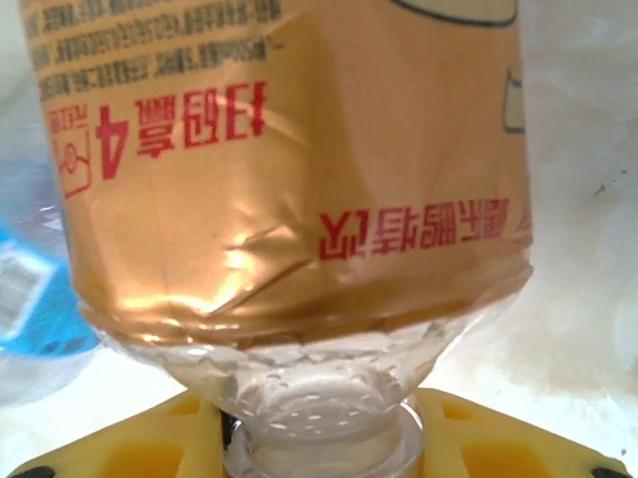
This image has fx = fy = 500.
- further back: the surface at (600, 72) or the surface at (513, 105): the surface at (600, 72)
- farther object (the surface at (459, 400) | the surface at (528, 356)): the surface at (528, 356)
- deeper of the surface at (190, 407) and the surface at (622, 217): the surface at (622, 217)
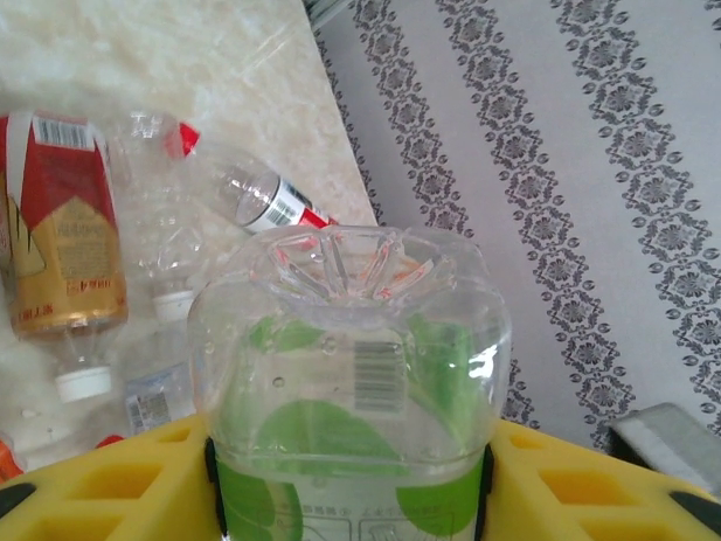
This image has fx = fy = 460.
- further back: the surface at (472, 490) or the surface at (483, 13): the surface at (483, 13)
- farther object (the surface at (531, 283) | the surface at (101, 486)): the surface at (531, 283)
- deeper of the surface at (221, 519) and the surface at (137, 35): the surface at (137, 35)
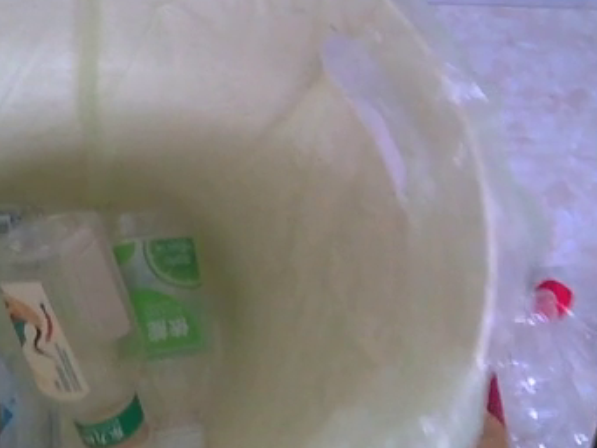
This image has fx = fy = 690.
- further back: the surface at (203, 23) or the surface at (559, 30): the surface at (559, 30)
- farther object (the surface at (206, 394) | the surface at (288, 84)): the surface at (206, 394)
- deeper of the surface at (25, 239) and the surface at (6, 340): the surface at (6, 340)
